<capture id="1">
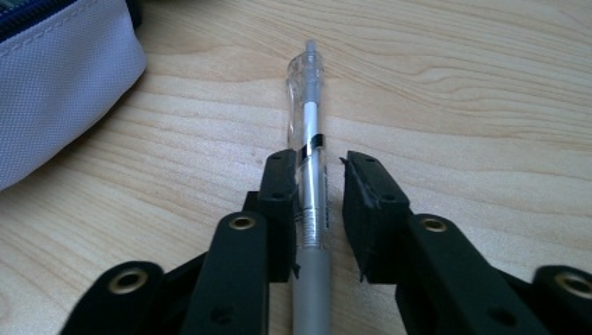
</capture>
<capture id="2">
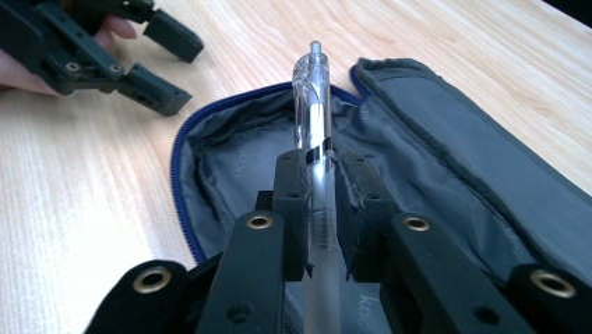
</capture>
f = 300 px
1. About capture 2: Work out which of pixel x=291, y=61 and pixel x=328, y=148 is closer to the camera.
pixel x=328, y=148
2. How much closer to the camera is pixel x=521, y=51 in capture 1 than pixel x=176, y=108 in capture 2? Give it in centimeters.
5.6
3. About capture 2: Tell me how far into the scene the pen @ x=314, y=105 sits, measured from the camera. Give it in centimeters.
11.9
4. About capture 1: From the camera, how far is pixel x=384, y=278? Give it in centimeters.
7.7
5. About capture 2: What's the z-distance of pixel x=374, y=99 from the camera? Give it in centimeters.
19.5
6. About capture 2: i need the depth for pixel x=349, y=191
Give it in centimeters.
8.6
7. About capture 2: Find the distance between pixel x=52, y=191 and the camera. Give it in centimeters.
17.6
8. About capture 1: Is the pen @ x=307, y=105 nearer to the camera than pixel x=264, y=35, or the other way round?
pen @ x=307, y=105
